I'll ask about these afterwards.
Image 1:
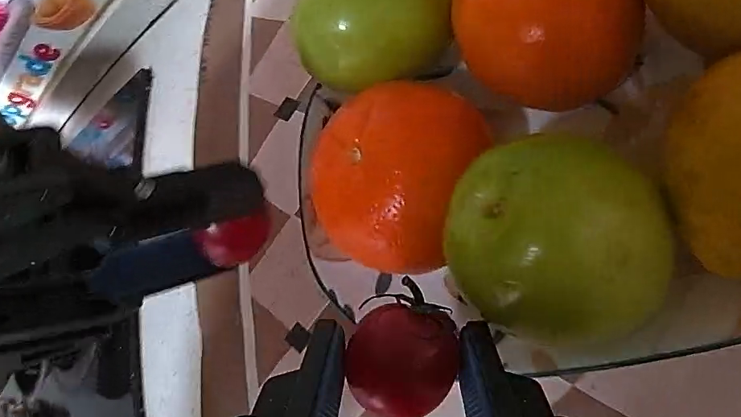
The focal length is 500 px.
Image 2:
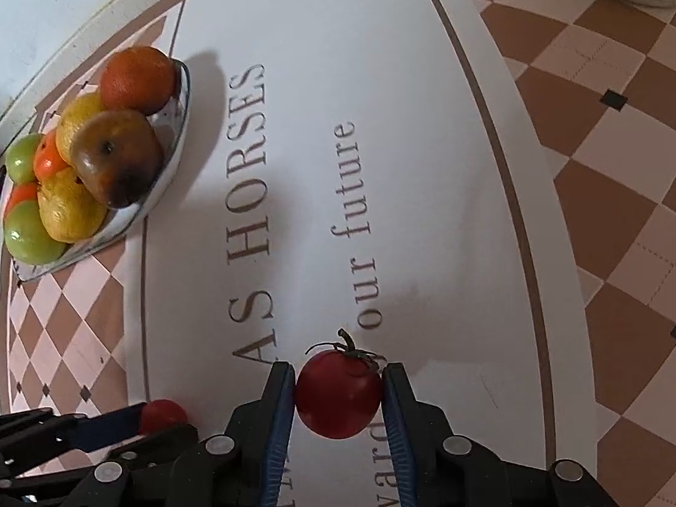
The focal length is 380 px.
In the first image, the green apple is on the right.
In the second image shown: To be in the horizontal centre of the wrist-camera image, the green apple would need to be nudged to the right.
